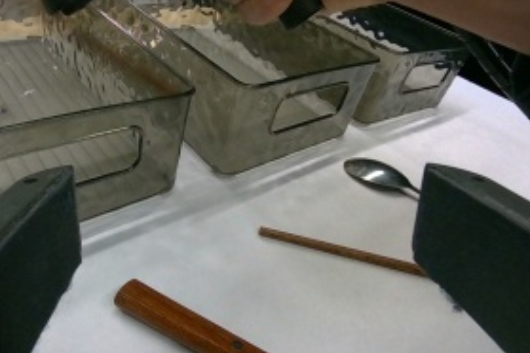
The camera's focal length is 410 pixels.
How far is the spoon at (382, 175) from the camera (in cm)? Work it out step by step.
True span ≈ 5.5 cm
Endpoints: (344, 164), (411, 184)
Apparent span = sqrt((411 - 344)^2 + (184 - 164)^2) = 70 px
Depth = focal length * true span / apparent span = 410 * 5.5 / 70 = 32.2 cm
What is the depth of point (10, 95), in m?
0.33
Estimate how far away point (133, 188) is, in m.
0.25
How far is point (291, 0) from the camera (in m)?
0.19
